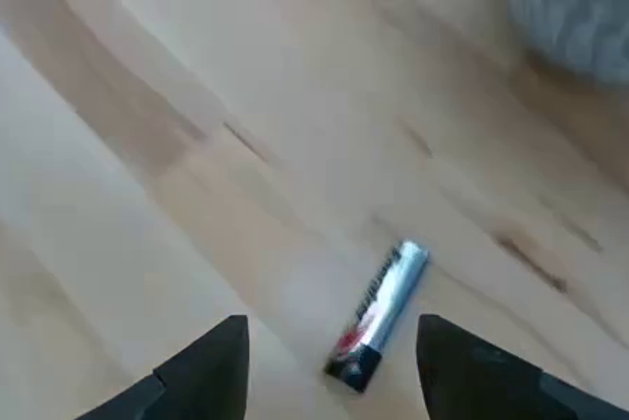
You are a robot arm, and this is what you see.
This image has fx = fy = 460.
In the real world, how long is the battery? (in cm)
Answer: about 5.2 cm
What's the z-distance of the battery from the camera? (in cm)
Answer: about 14.0 cm
